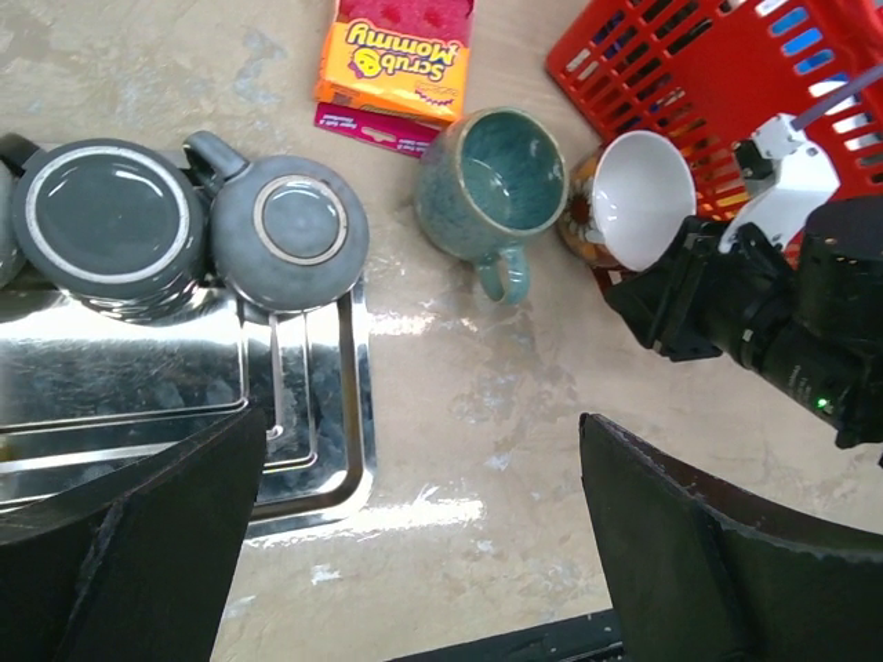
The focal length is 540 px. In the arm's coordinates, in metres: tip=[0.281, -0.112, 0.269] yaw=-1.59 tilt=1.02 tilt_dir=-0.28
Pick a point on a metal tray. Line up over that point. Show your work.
Metal tray: at (100, 392)
Spot straight below the gripper: (294, 409)
Error right in the image ≈ -0.120 m
Error up in the image ≈ 0.011 m
Image right, in the arm's axes = (cos(yaw), sin(yaw)) = (cos(-1.59), sin(-1.59)) = (-0.019, -1.000)
Image up, in the arm's axes = (-sin(yaw), cos(yaw)) = (1.000, -0.019)
Move = error right × image right + error up × image up = -0.120 × (-0.019, -1.000) + 0.011 × (1.000, -0.019) = (0.013, 0.120) m
Goal = tip + move = (0.281, -0.112) + (0.013, 0.120) = (0.294, 0.008) m
Length of the move = √(0.013² + 0.120²) = 0.121 m
Lined up to begin with (within 0.02 m)? 0.121 ≥ 0.02, so no
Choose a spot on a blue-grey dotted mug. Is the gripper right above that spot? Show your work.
Blue-grey dotted mug: at (491, 185)
Spot straight below the gripper: (294, 409)
Error right in the image ≈ 0.150 m
Error up in the image ≈ 0.187 m
Image right, in the arm's axes = (cos(yaw), sin(yaw)) = (cos(-1.59), sin(-1.59)) = (-0.019, -1.000)
Image up, in the arm's axes = (-sin(yaw), cos(yaw)) = (1.000, -0.019)
Move = error right × image right + error up × image up = 0.150 × (-0.019, -1.000) + 0.187 × (1.000, -0.019) = (0.184, -0.154) m
Goal = tip + move = (0.281, -0.112) + (0.184, -0.154) = (0.465, -0.266) m
Length of the move = √(0.184² + (-0.154)²) = 0.240 m
Lined up (within 0.02 m)? 0.240 ≥ 0.02, so no
